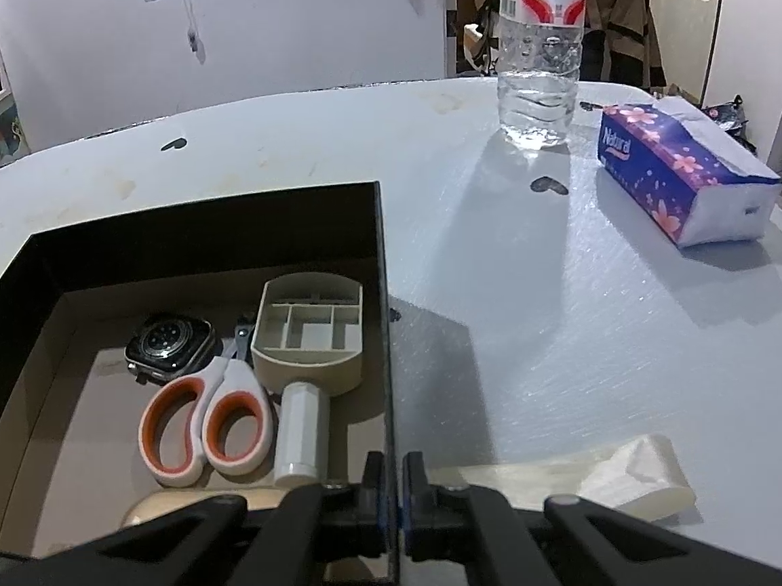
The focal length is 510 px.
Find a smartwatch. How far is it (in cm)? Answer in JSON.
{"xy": [171, 346], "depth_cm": 23.1}
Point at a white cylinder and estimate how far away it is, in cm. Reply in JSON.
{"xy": [303, 431], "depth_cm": 18.7}
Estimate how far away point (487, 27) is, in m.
1.009
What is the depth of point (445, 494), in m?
0.101
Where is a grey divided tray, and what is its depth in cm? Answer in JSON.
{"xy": [313, 336], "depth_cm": 22.1}
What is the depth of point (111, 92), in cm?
99.5
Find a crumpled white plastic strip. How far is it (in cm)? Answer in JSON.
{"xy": [632, 478], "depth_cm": 16.9}
